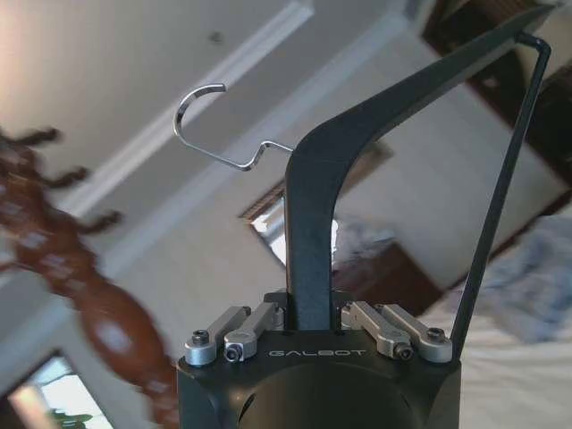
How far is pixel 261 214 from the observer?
3.371m

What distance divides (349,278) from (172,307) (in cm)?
173.7

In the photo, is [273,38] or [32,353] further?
[32,353]

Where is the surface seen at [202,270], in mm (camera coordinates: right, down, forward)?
(-823, 492, 3396)

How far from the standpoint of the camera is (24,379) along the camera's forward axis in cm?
344.1

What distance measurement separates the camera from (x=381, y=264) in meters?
2.821

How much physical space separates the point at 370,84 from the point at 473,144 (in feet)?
3.550

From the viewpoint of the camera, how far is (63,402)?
3.349m

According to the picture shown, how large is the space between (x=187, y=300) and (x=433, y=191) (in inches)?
98.94

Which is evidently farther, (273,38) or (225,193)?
(225,193)

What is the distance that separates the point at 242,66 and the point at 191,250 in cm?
178.2

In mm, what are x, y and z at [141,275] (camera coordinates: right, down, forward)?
(-1442, 556, 3465)

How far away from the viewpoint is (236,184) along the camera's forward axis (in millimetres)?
3458

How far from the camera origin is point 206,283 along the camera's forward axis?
132.92 inches

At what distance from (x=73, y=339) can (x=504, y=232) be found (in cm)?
421.2

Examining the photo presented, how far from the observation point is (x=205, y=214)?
3458 mm

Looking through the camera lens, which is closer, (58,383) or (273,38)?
(273,38)

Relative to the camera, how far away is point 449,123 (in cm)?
318.7

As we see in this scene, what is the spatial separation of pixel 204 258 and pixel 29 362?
2.053 metres

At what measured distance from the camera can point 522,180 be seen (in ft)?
10.124

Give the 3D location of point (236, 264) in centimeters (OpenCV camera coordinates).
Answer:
(-49.1, 43.6, 336.8)
